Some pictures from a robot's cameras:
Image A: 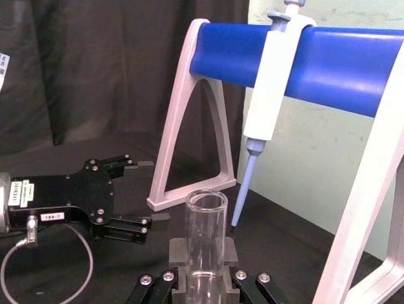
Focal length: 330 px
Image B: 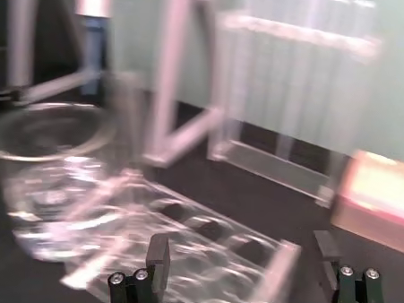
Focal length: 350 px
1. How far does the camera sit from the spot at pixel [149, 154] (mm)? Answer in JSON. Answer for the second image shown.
{"result_mm": 453}
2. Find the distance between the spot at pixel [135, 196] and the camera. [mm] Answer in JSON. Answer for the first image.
{"result_mm": 537}
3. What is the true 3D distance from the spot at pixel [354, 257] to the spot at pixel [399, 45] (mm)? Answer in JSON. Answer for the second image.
{"result_mm": 486}
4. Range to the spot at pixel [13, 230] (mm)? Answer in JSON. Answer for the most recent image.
{"result_mm": 356}
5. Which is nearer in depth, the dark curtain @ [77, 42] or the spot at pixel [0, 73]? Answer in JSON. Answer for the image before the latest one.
{"result": "spot at pixel [0, 73]"}
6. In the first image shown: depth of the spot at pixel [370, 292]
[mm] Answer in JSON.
{"result_mm": 363}
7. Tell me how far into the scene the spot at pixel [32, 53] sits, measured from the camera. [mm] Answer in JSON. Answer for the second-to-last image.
{"result_mm": 623}
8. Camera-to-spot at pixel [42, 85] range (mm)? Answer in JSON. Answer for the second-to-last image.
{"result_mm": 661}
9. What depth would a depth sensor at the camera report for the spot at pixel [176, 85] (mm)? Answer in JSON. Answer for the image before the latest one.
{"result_mm": 463}
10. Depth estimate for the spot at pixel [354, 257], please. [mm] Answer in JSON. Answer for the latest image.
{"result_mm": 342}
